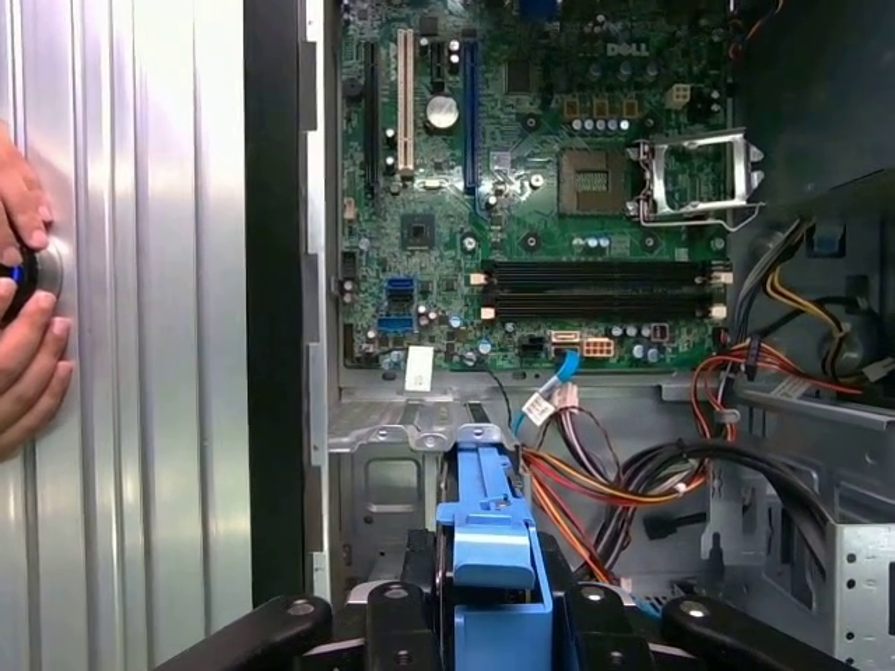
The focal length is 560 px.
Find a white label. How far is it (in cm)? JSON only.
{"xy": [417, 380], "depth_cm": 29.0}
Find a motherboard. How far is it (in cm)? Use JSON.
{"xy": [495, 248], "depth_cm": 34.7}
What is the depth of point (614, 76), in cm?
34.5
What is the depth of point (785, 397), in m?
0.289
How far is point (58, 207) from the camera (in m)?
0.365
